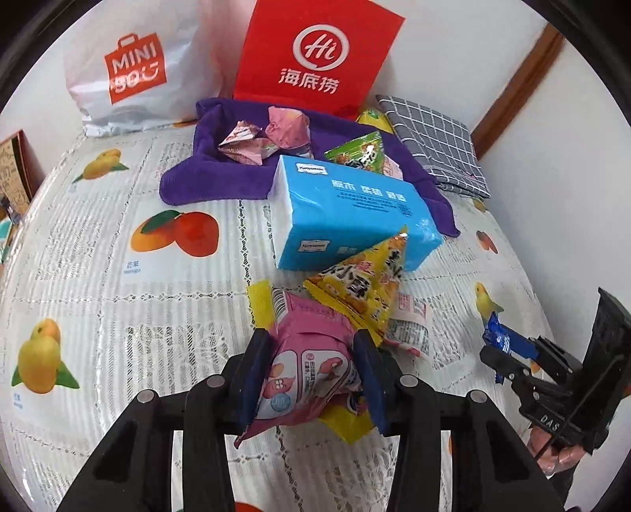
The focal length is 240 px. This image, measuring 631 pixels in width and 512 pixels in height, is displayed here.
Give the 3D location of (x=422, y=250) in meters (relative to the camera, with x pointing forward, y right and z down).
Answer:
(0.217, 0.108, -0.023)

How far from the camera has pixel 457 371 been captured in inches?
7.73

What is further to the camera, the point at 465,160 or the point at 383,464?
the point at 465,160

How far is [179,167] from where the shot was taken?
0.186 m

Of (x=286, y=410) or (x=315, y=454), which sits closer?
(x=286, y=410)

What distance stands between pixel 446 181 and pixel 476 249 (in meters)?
0.147

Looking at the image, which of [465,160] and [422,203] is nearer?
[422,203]

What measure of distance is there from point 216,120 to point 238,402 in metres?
0.310

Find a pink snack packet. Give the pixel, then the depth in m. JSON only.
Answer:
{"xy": [306, 366], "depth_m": 0.094}

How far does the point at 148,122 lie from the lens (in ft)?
0.827

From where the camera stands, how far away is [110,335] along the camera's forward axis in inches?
4.95

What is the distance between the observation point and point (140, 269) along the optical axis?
0.522 feet

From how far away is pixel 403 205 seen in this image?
0.208 m

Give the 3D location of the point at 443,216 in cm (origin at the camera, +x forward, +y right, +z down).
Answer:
(30.3, 18.8, -8.1)

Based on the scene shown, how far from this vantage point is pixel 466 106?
0.449m

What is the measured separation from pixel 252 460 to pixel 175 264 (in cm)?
15.4

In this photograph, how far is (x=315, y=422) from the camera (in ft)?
0.465

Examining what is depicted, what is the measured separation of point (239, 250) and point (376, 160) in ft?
0.643

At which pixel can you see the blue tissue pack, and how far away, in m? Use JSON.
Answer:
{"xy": [351, 215], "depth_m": 0.178}
